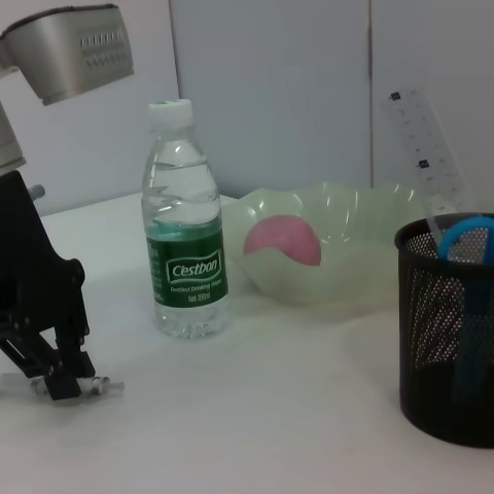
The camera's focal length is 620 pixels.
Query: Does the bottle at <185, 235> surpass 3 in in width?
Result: no
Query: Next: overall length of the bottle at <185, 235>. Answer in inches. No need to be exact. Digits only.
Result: 7
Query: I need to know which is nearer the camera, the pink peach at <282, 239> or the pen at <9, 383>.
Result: pen
